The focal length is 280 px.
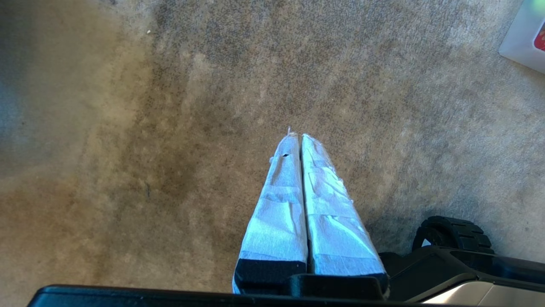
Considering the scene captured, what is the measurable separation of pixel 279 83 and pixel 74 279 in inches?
22.47

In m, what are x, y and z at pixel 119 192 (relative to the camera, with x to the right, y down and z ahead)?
(-0.292, 0.065, 0.532)

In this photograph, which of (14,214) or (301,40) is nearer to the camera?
(301,40)

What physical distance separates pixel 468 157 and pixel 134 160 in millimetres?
640

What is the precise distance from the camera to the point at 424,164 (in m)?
0.529

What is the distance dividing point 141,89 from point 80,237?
321 millimetres

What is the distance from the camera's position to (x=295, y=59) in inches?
19.42

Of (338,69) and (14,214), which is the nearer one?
(338,69)

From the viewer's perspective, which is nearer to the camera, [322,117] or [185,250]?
[322,117]

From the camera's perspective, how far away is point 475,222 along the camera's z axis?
1.808 feet

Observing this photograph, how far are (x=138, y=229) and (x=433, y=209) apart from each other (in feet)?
1.932

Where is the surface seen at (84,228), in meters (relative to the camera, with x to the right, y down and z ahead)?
(-0.368, 0.139, 0.544)

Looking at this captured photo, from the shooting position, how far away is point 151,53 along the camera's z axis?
0.490 metres

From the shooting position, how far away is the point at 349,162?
1.729 ft

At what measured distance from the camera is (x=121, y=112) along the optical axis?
1.663ft

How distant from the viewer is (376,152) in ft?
1.718

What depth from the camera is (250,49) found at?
1.608ft

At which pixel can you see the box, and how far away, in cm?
[521, 42], 47.0 cm
